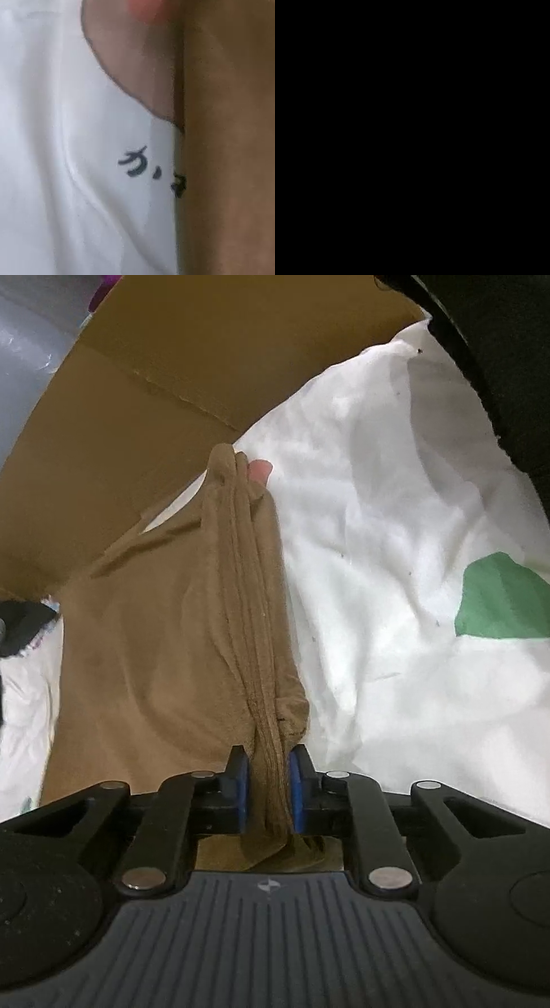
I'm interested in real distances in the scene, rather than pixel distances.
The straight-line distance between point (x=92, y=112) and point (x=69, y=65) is three centimetres.
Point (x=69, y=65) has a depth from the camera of twenty centimetres.
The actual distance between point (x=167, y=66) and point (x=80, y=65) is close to five centimetres.
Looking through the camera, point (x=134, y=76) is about twenty-one centimetres away.
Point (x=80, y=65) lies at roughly twenty centimetres from the camera.
